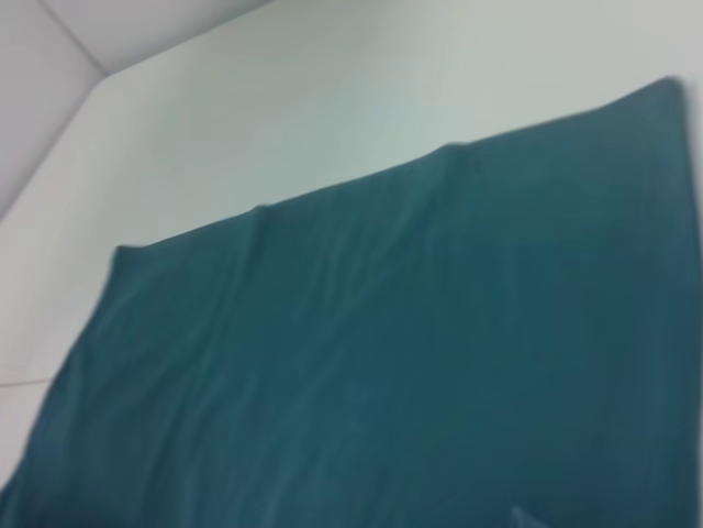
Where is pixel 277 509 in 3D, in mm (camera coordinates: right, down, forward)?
(-47, 142, 393)

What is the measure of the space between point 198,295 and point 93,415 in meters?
0.126

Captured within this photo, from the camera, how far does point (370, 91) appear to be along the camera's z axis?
663 millimetres

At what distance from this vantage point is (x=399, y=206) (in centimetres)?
52.1

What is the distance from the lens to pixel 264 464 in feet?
1.379

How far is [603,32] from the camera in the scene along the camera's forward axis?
535mm

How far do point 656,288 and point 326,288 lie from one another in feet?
0.755

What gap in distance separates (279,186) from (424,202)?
0.179 meters

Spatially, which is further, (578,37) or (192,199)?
(192,199)

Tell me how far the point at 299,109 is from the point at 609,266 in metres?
0.423

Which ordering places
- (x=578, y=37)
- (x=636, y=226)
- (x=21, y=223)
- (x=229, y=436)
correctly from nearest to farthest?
(x=636, y=226) → (x=229, y=436) → (x=578, y=37) → (x=21, y=223)

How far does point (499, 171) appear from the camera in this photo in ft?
1.606

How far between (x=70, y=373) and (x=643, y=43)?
0.542 meters

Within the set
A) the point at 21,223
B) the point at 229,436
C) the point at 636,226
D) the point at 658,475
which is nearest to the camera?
the point at 658,475

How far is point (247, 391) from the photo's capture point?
0.471m

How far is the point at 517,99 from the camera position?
0.534 meters

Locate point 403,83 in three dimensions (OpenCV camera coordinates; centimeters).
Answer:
(4.4, -17.7, 64.2)

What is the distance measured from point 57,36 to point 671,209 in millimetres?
1015

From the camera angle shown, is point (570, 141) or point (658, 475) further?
point (570, 141)

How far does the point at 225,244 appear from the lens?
611mm

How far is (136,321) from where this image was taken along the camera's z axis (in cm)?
60.0

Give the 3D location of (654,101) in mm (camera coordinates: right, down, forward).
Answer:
(201, -113, 456)
